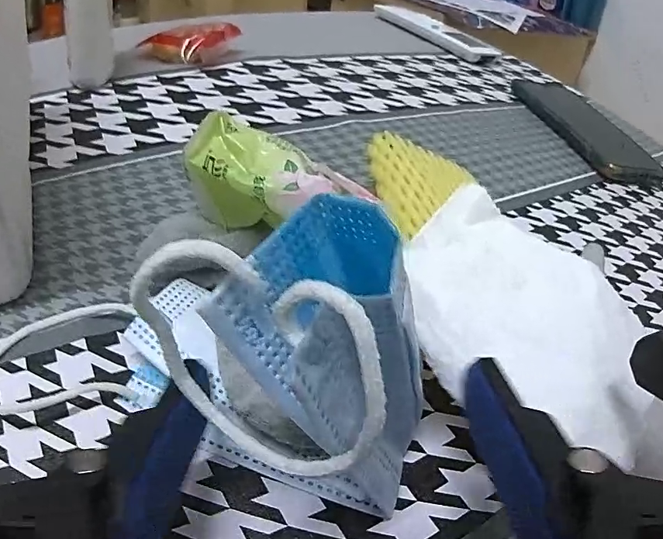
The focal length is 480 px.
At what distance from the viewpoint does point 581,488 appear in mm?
69

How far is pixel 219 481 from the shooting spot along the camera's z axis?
12.7cm

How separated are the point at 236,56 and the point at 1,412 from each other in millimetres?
344

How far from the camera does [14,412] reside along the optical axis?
4.99 inches

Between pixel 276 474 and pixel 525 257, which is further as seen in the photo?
pixel 525 257

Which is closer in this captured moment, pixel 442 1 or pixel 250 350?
pixel 250 350

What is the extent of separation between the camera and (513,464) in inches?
3.27

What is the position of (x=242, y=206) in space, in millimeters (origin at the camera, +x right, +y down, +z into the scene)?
(-29, -21, 155)

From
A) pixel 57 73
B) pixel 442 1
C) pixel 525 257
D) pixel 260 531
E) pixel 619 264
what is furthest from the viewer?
pixel 442 1

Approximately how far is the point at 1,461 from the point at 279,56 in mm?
376

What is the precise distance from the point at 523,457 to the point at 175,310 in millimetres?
116

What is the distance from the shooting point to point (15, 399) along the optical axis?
0.131 m

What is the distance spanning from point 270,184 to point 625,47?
3.864 feet

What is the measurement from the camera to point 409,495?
131 millimetres

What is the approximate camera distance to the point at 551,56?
91.1cm

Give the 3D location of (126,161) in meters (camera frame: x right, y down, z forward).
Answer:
(-0.113, -0.058, 0.239)

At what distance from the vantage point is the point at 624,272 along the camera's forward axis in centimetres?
22.5

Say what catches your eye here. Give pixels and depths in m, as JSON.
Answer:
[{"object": "blue face mask", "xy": [326, 321], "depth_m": 0.075}]
